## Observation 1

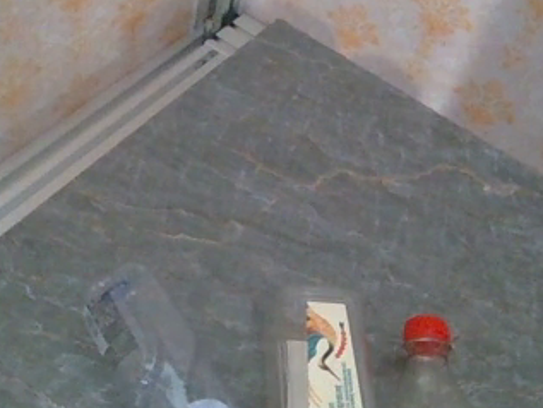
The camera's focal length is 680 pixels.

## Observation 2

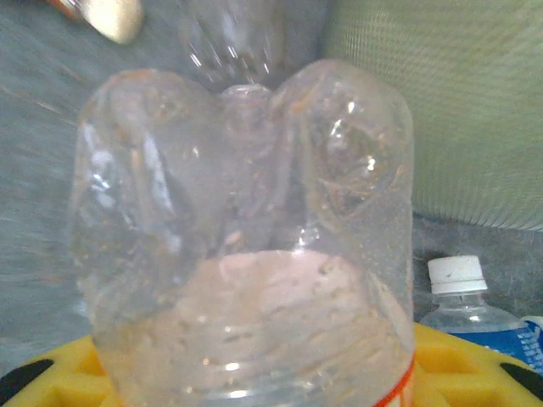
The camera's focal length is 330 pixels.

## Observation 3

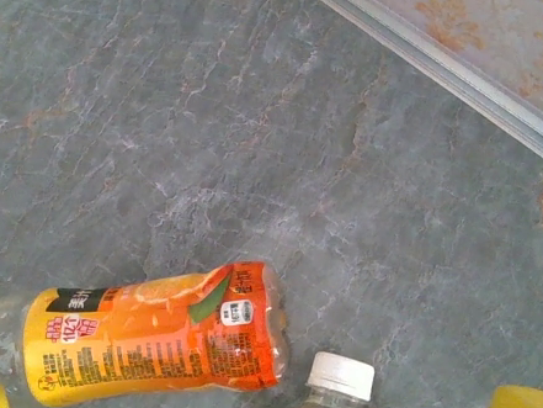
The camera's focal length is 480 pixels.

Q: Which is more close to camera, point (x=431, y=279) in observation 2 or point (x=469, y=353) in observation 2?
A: point (x=469, y=353) in observation 2
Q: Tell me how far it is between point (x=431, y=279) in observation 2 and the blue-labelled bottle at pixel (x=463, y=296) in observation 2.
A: 2 centimetres
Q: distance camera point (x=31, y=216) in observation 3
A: 32 centimetres
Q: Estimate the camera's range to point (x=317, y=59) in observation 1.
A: 66 centimetres
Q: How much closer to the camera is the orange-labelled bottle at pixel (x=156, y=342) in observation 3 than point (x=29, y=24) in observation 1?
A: 27 centimetres
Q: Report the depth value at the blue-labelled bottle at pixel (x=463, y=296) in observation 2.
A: 20 centimetres
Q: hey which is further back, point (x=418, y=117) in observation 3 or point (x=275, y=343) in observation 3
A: point (x=418, y=117) in observation 3
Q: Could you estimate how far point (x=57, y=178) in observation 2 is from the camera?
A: 21 centimetres
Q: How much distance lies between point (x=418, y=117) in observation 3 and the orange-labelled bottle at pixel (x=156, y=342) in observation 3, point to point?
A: 21 centimetres
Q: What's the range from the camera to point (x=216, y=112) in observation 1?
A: 59 centimetres
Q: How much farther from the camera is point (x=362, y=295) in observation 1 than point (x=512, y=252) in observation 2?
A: 28 centimetres
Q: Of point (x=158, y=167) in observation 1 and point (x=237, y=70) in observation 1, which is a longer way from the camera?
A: point (x=237, y=70) in observation 1
